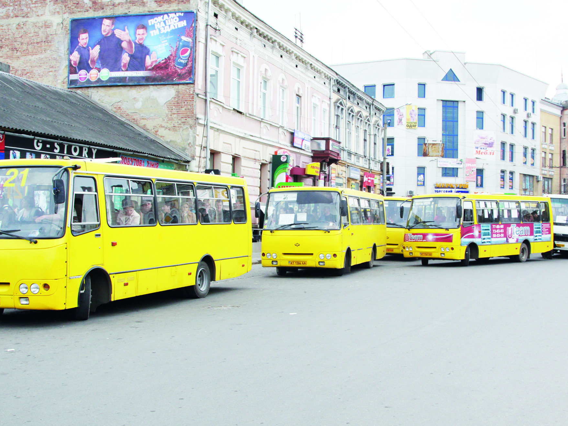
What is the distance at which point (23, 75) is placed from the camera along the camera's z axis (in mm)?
26036

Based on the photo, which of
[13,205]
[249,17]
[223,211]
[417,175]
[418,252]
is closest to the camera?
[13,205]

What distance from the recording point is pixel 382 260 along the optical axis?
25.2 m

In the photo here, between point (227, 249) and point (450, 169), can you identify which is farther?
point (450, 169)

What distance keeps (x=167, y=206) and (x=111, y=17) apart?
16158 millimetres

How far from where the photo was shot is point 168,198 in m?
11.4

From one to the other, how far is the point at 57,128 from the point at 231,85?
1001 centimetres

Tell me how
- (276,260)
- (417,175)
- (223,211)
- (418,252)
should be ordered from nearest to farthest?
1. (223,211)
2. (276,260)
3. (418,252)
4. (417,175)

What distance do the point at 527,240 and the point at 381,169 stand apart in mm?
29663

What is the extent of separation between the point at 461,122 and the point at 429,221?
56.3 m

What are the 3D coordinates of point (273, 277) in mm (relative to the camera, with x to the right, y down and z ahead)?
(-281, 1808, 17110)

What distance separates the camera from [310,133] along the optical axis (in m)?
36.1

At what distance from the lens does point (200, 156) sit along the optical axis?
80.0 feet

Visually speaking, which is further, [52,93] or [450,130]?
[450,130]

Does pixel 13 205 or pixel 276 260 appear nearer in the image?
pixel 13 205

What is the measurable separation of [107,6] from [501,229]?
1794cm

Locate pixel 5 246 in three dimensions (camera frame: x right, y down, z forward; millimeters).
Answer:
(-3862, 466, 8515)

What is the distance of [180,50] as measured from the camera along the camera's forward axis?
24.0 metres

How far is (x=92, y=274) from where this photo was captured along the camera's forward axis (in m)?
9.49

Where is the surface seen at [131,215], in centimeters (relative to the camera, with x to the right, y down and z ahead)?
(-257, 4, 1031)

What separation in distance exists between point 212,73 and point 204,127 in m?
2.61

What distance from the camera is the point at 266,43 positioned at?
2999 centimetres

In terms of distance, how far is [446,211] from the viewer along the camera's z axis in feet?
70.4
